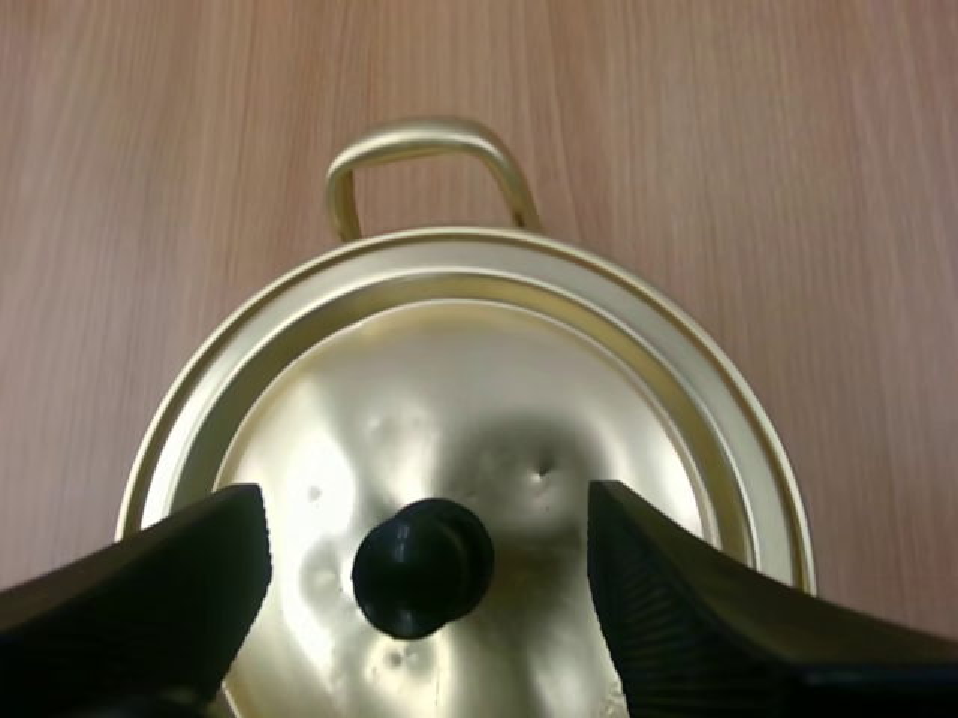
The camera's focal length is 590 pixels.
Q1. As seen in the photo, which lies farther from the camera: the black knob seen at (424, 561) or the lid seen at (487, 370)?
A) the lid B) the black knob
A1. A

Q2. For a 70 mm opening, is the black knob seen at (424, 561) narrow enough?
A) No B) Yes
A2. B

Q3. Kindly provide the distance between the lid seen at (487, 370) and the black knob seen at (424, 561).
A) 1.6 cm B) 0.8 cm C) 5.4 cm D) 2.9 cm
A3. C

